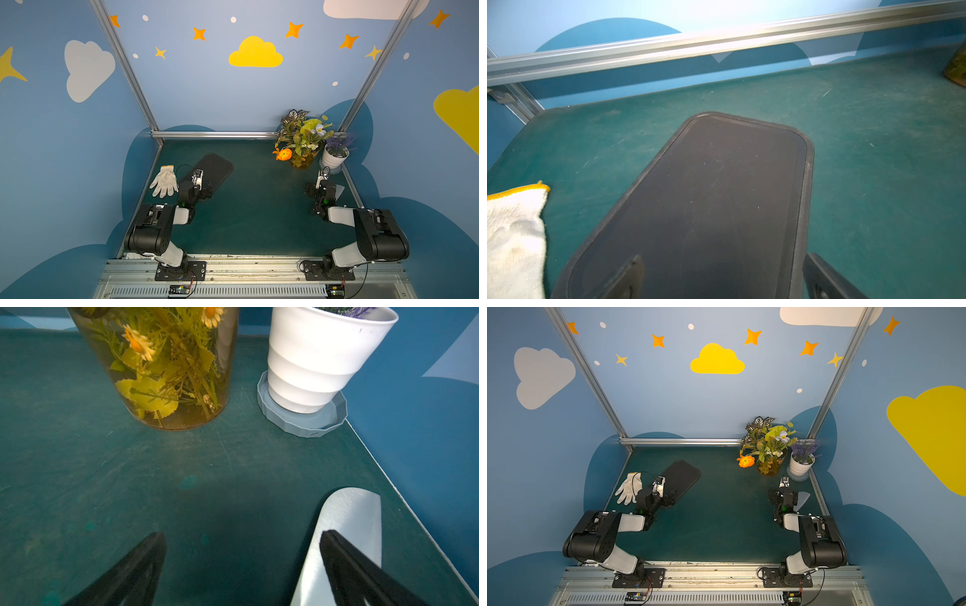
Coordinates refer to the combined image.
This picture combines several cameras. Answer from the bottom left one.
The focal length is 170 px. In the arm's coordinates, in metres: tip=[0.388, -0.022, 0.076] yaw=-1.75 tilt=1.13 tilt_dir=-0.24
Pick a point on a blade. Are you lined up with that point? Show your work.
Blade: pixel (348, 513)
Going straight down, the gripper lands at: (234, 566)
Gap right in the image: about 0.125 m
Gap up in the image: about 0.048 m
Image right, in the arm's axes = (cos(yaw), sin(yaw)) = (cos(-1.75), sin(-1.75)) = (-0.178, -0.984)
Image up, in the arm's axes = (-sin(yaw), cos(yaw)) = (0.984, -0.178)
Move = gap right * image right + gap up * image up = 0.125 * (-0.178, -0.984) + 0.048 * (0.984, -0.178) = (0.025, -0.132) m
Goal = tip + move = (0.388, -0.022) + (0.025, -0.132) = (0.413, -0.154) m
Distance to move = sqrt(0.025^2 + (-0.132)^2) = 0.134 m
Lined up (within 0.02 m)? 0.134 >= 0.02, so no
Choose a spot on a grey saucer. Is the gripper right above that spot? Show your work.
Grey saucer: pixel (332, 421)
Going straight down, the gripper lands at: (234, 566)
Gap right in the image: about 0.145 m
Gap up in the image: about 0.180 m
Image right, in the arm's axes = (cos(yaw), sin(yaw)) = (cos(-1.75), sin(-1.75)) = (-0.178, -0.984)
Image up, in the arm's axes = (-sin(yaw), cos(yaw)) = (0.984, -0.178)
Move = gap right * image right + gap up * image up = 0.145 * (-0.178, -0.984) + 0.180 * (0.984, -0.178) = (0.151, -0.175) m
Goal = tip + move = (0.388, -0.022) + (0.151, -0.175) = (0.539, -0.197) m
Distance to move = sqrt(0.151^2 + (-0.175)^2) = 0.231 m
Lined up (within 0.02 m)? 0.231 >= 0.02, so no
